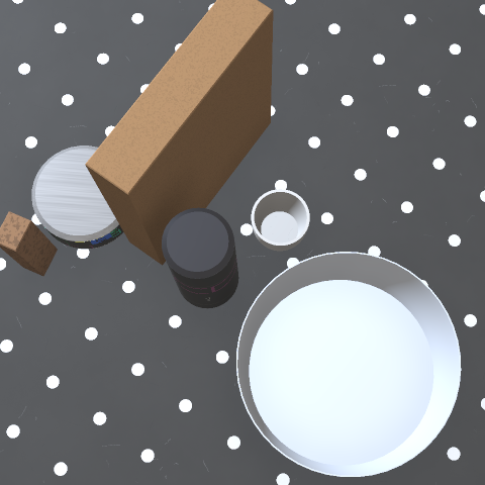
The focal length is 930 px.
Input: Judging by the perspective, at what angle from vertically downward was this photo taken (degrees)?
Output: 14
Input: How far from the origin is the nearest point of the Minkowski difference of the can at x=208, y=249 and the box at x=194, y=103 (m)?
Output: 0.013
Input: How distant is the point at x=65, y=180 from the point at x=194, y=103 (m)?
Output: 0.214
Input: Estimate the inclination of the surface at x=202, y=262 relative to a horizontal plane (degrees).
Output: 0
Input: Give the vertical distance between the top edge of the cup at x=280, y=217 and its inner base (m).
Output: 0.040
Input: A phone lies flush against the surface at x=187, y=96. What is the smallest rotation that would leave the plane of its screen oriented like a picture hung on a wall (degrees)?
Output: 90
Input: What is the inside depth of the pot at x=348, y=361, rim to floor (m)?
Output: 0.067
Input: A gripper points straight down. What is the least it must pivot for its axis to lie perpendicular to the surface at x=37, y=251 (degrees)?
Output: 90
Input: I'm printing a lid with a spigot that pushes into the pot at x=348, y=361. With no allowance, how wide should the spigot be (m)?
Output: 0.172
